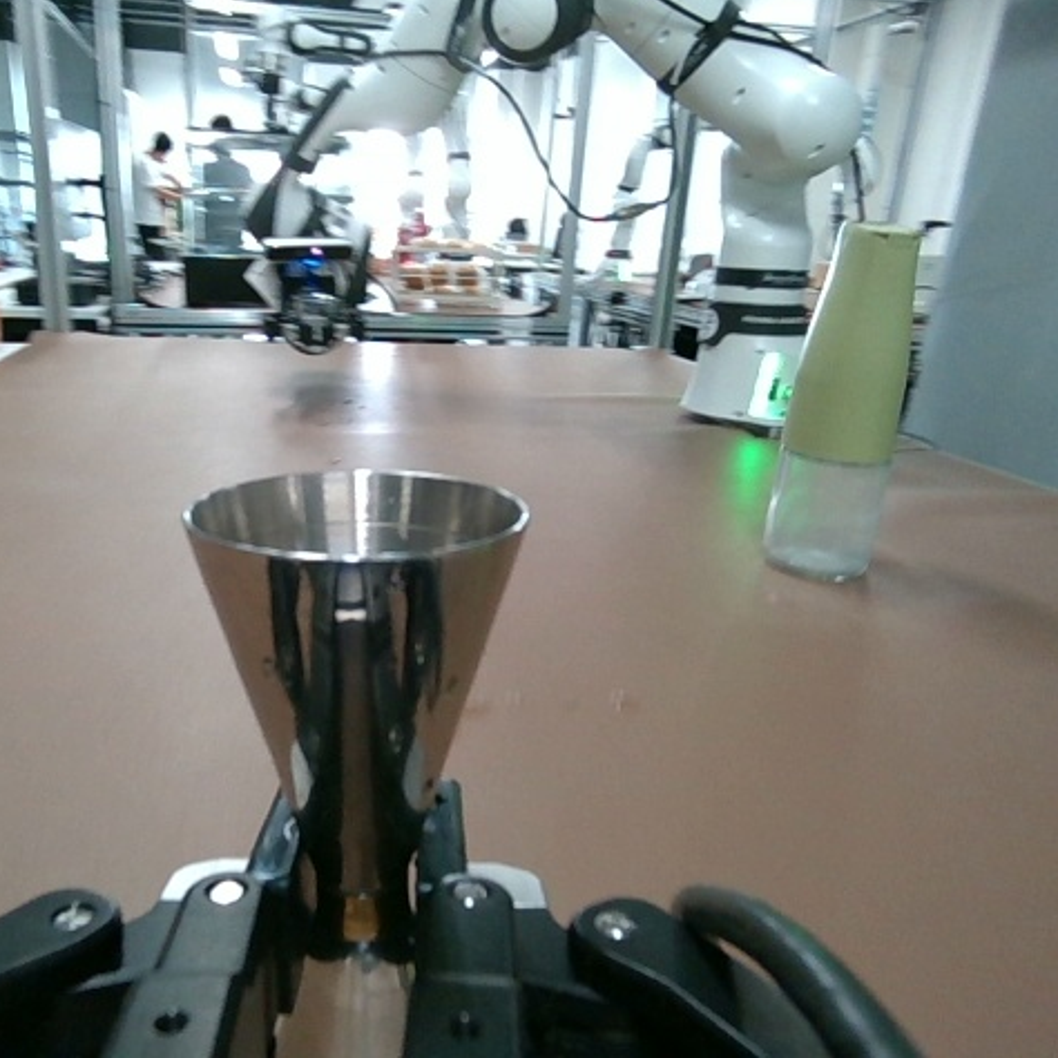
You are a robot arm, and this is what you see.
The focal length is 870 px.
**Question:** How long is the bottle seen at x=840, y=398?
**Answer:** Roughly 9.2 inches at its longest.

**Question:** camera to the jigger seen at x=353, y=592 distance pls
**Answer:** The jigger seen at x=353, y=592 sits about 4.1 inches away.

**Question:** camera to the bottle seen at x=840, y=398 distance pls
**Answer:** 22.2 inches or so.

